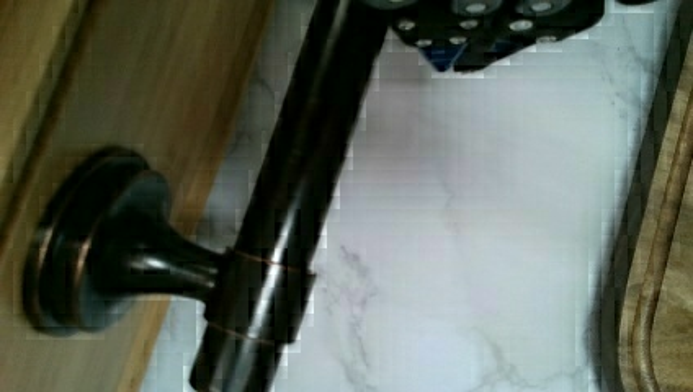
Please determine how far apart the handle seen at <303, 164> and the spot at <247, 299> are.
36 mm
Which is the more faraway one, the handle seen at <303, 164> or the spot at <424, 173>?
The spot at <424, 173>
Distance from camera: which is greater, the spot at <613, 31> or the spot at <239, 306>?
The spot at <613, 31>
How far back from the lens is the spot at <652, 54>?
228 mm
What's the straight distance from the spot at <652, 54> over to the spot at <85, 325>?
246 mm
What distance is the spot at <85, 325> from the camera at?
127 mm
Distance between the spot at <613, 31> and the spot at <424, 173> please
109 mm
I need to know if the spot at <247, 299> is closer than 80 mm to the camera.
Nope
